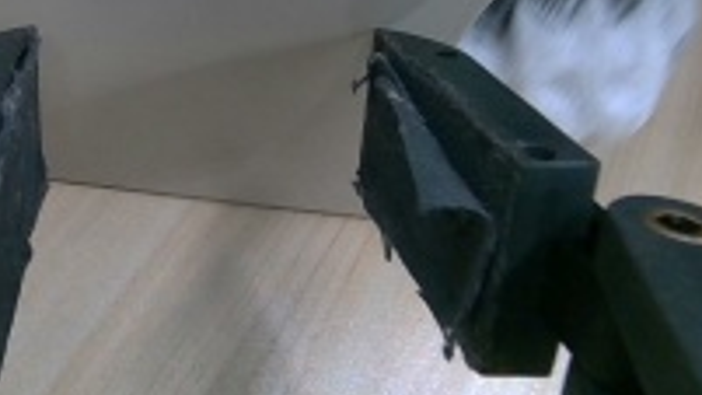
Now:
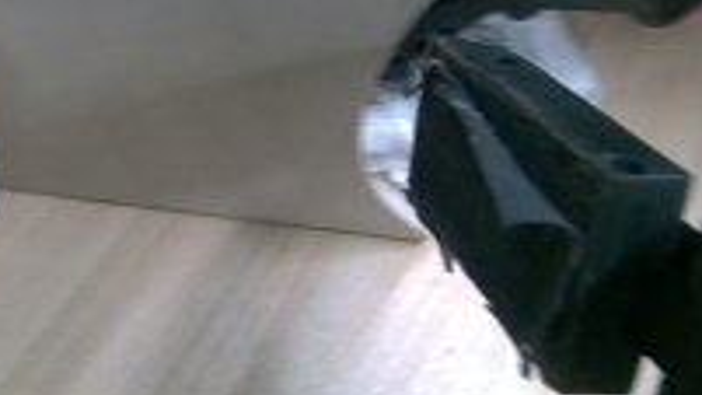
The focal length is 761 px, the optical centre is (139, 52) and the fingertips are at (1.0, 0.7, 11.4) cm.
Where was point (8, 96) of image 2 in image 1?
[56, 88]
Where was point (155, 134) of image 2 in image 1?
[183, 119]
